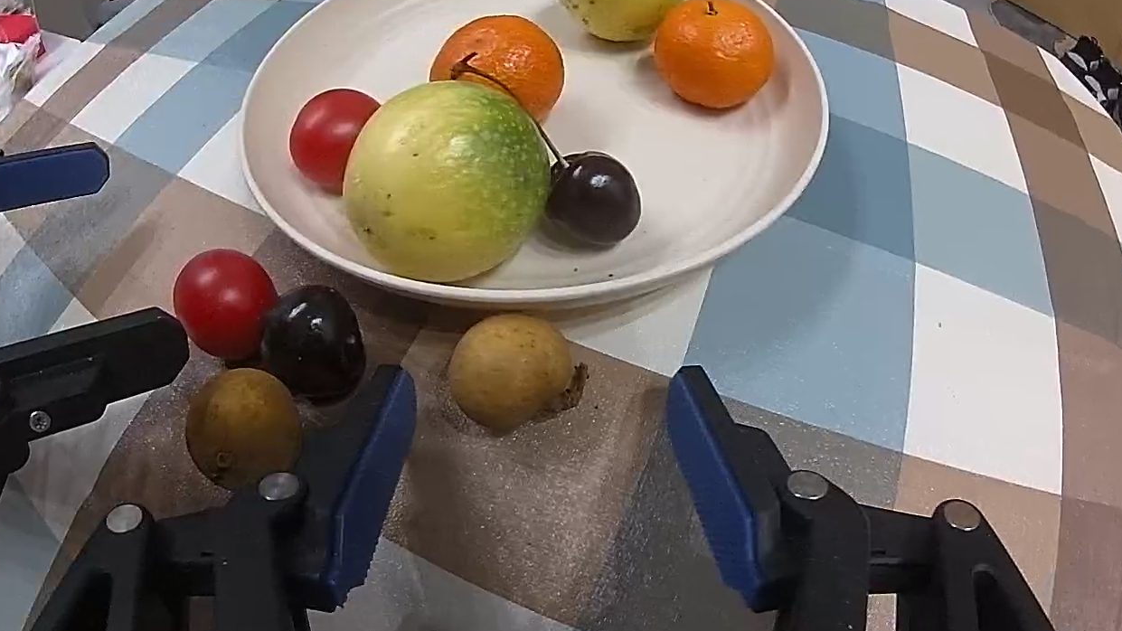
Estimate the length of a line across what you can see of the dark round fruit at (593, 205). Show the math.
Physical span ≈ 2.4 cm
Edges: (586, 244), (604, 154)
Span in the image = sqrt((604 - 586)^2 + (244 - 154)^2) = 92 px
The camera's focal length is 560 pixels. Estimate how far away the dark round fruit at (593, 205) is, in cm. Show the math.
Distance from the camera = focal length * physical span / span in the image = 560 * 2.4 / 92 = 14.6 cm
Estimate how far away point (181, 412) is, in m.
0.13
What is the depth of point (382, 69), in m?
0.21
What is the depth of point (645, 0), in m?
0.18
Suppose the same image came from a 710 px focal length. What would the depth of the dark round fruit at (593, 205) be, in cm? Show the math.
Distance from the camera = focal length * physical span / span in the image = 710 * 2.4 / 92 = 18.5 cm
